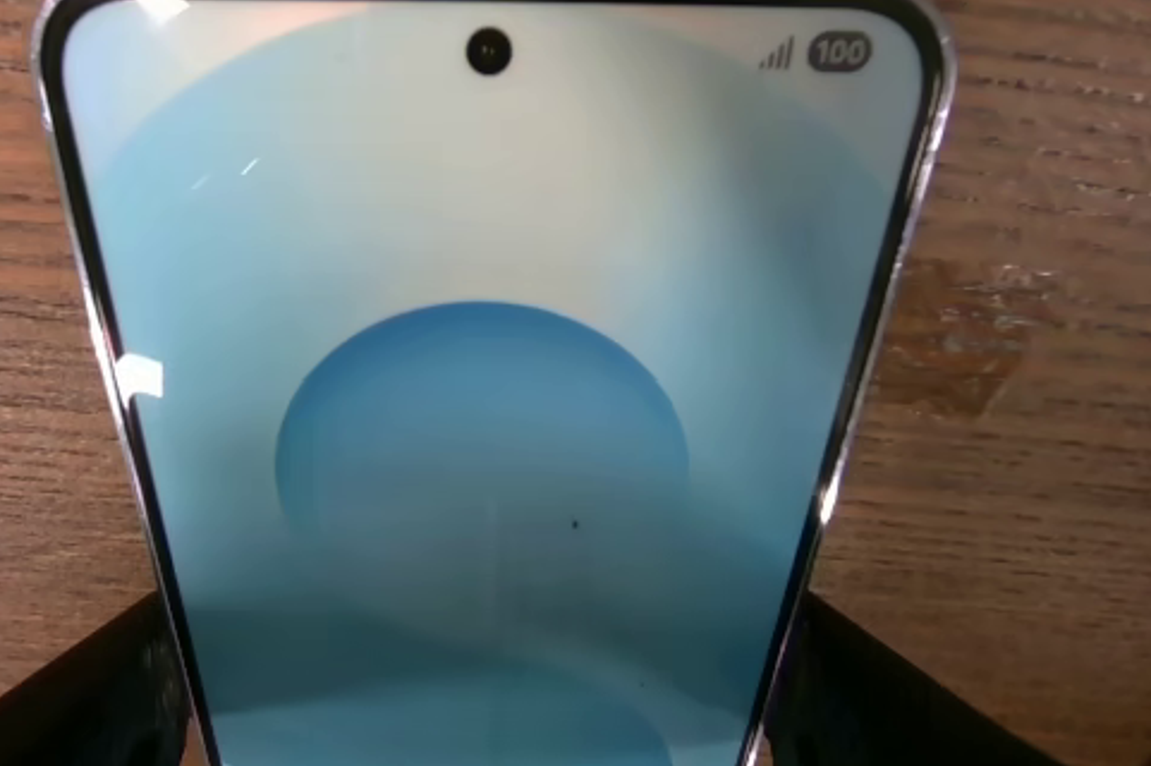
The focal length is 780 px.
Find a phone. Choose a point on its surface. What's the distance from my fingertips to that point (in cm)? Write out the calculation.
Where the fingertips would meet: pixel (474, 629), depth: about 9.5 cm
Phone: pixel (489, 209), depth: about 6.5 cm
Forward = object depth - fingertip depth = 6.5 - 9.5 = -3.0 cm
Right of the fingertips: about 0.2 cm
Down from the fingertips: about -4.6 cm
Total distance = sqrt(forward^2 + right^2 + down^2) = sqrt((-3.0)^2 + 0.2^2 + (-4.6)^2) = 5.5 cm
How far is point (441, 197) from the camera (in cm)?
6.5
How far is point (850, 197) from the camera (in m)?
0.066
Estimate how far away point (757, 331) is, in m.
0.071
